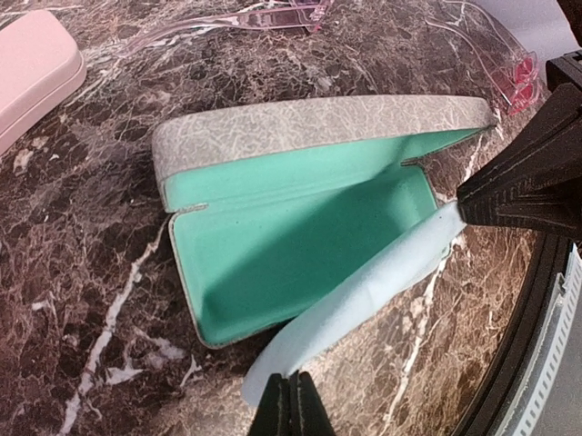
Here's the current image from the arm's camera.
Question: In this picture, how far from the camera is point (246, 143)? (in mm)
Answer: 83 millimeters or so.

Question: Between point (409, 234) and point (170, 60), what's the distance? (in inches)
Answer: roughly 6.8 inches

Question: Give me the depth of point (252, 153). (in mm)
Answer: Approximately 83 millimeters.

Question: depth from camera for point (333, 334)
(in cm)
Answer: Somewhere near 9.8 centimeters.

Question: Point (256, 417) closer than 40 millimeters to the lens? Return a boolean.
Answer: False

